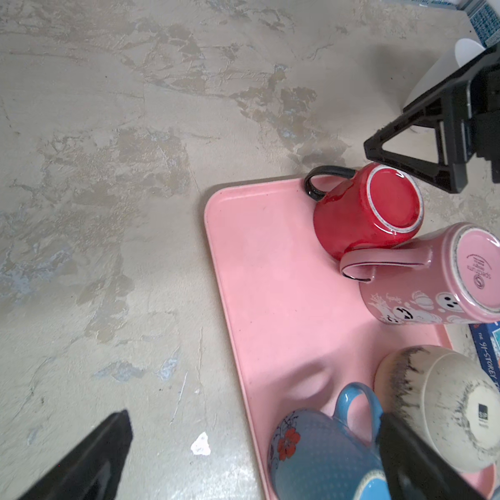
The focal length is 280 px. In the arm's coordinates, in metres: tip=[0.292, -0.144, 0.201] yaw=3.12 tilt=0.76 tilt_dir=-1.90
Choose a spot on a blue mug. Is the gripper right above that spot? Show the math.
Blue mug: pixel (321, 464)
Spot straight below the gripper: (195, 348)
Offset right in the image ≈ 0.087 m
Offset up in the image ≈ -0.071 m
Image right, in the arm's axes = (cos(yaw), sin(yaw)) = (cos(3.12), sin(3.12)) = (-1.000, 0.022)
Image up, in the arm's axes = (-sin(yaw), cos(yaw)) = (-0.022, -1.000)
Move = offset right × image right + offset up × image up = 0.087 × (-1.000, 0.022) + (-0.071) × (-0.022, -1.000) = (-0.085, 0.073) m
New position = tip + move = (0.292, -0.144) + (-0.085, 0.073) = (0.207, -0.071) m
Length of the move = √((-0.085)² + 0.073²) = 0.112 m
Lined up (within 0.02 m)? 0.112 ≥ 0.02, so no
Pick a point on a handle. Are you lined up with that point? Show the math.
Handle: pixel (326, 169)
Spot straight below the gripper: (195, 348)
Offset right in the image ≈ 0.127 m
Offset up in the image ≈ 0.173 m
Image right, in the arm's axes = (cos(yaw), sin(yaw)) = (cos(3.12), sin(3.12)) = (-1.000, 0.022)
Image up, in the arm's axes = (-sin(yaw), cos(yaw)) = (-0.022, -1.000)
Move = offset right × image right + offset up × image up = 0.127 × (-1.000, 0.022) + 0.173 × (-0.022, -1.000) = (-0.131, -0.170) m
New position = tip + move = (0.292, -0.144) + (-0.131, -0.170) = (0.161, -0.314) m
Length of the move = √((-0.131)² + (-0.170)²) = 0.215 m
Lined up (within 0.02 m)? 0.215 ≥ 0.02, so no
